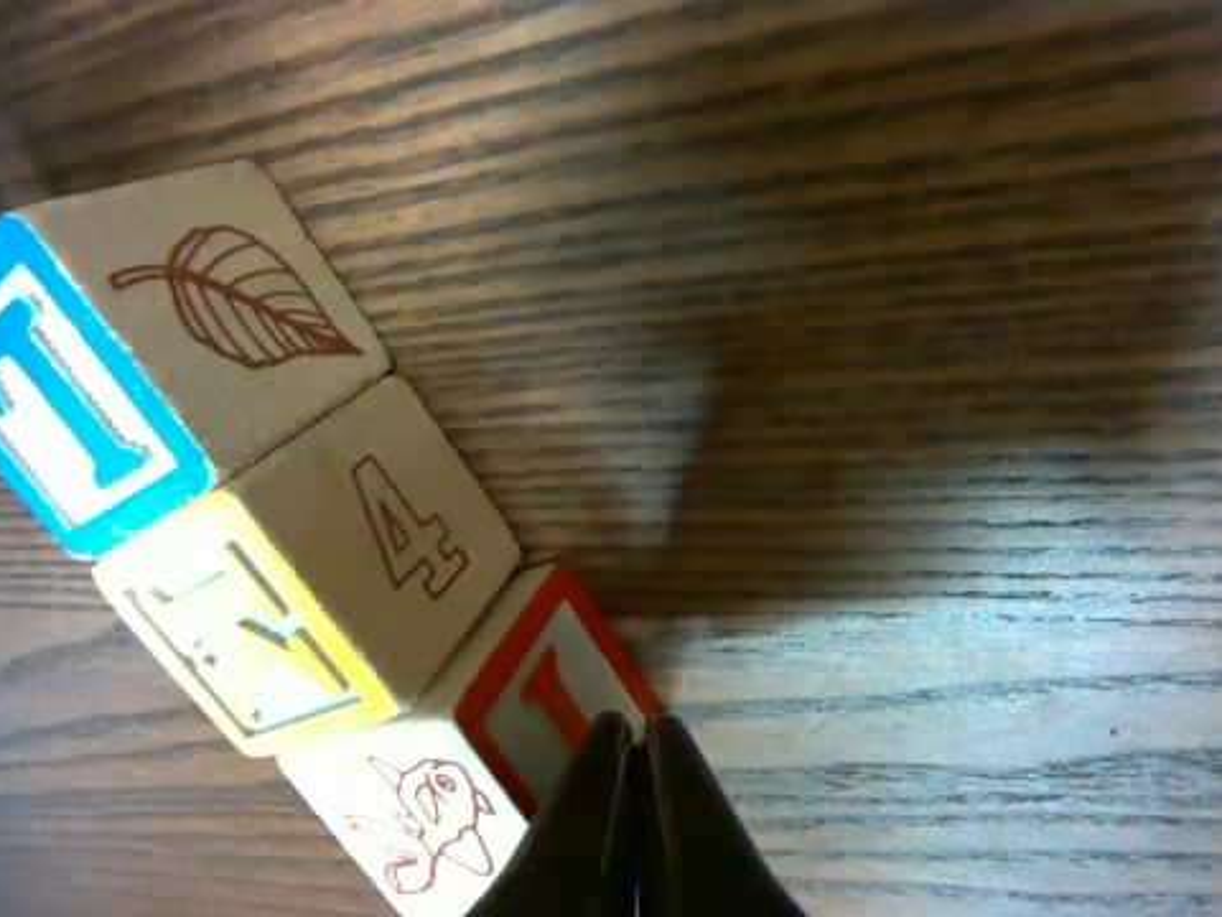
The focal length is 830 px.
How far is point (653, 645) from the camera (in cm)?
11.2
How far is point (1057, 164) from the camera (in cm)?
7.2
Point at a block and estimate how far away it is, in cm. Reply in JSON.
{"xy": [141, 334], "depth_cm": 7.7}
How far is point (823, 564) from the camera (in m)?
0.098
